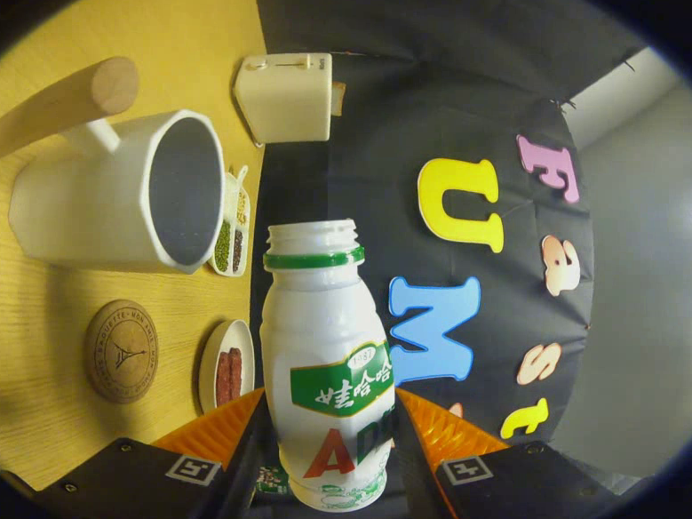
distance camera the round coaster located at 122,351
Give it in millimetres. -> Close to 156 millimetres.
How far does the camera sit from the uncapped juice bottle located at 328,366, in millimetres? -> Estimated at 94 millimetres.
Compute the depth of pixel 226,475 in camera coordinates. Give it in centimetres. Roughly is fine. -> 6 centimetres, roughly.
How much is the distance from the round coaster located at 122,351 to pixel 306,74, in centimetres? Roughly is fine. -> Close to 46 centimetres.
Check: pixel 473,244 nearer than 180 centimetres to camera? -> Yes
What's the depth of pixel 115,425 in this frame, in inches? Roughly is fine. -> Pixel 115,425 sits about 5 inches away.
